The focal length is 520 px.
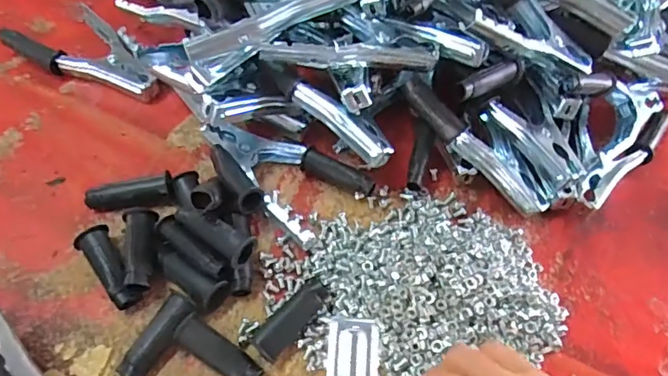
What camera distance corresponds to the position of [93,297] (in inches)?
14.22

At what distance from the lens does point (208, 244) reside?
359mm

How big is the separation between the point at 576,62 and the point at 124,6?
41.2cm

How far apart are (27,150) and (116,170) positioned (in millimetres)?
77

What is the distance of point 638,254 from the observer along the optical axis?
1.359ft

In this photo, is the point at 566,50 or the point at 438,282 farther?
the point at 566,50

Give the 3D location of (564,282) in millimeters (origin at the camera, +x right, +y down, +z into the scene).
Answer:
(179, 73, 399)

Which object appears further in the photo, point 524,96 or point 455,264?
point 524,96

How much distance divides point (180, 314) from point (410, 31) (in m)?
0.276

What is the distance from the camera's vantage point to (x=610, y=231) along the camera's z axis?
16.70 inches

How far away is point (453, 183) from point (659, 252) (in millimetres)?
173

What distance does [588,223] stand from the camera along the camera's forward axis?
0.428m

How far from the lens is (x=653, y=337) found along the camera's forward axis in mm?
378

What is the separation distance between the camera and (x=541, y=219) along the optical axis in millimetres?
423

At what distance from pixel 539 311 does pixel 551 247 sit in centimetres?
6.9

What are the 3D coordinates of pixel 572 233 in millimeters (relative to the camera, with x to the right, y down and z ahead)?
(195, 37, 422)

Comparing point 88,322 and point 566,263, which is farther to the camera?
point 566,263

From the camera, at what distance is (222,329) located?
0.352 metres

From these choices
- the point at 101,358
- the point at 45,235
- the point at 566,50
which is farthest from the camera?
the point at 566,50

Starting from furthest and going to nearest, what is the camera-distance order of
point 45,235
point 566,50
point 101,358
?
point 566,50 → point 45,235 → point 101,358

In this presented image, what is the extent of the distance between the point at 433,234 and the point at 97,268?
24.4 cm

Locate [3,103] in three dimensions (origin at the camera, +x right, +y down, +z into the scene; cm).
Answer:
(-28.9, -7.4, 45.2)

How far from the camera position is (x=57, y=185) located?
0.407 meters
